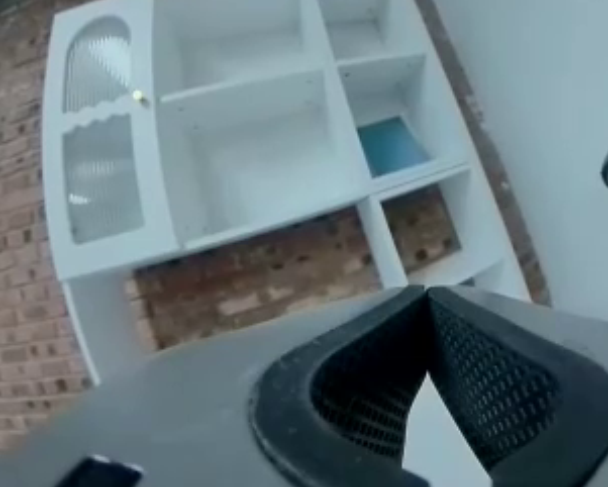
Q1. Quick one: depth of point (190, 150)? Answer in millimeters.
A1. 876 mm

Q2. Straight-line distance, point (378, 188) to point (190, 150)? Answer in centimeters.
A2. 55.1 cm

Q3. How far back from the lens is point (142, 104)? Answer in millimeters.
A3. 635 mm

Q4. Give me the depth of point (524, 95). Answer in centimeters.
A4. 72.6 cm

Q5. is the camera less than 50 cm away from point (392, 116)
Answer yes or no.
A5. No

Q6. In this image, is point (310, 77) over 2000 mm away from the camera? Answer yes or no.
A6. No

